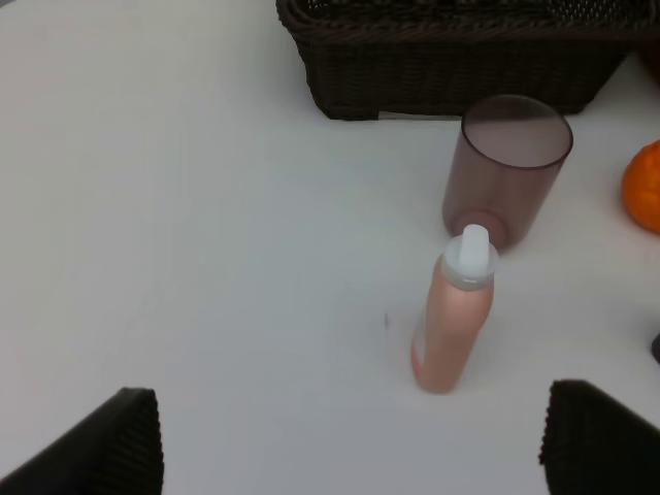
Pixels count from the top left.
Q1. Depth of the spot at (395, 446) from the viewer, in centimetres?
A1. I'd say 37.6 cm.

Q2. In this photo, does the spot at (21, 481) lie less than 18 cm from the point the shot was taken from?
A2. Yes.

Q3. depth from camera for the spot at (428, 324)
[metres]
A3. Its depth is about 0.357 m.

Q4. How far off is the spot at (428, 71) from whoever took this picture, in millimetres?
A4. 488 mm or so.

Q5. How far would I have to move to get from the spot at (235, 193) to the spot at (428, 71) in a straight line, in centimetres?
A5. 17.7 cm

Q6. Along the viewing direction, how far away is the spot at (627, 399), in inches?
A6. Depth: 15.8 in.

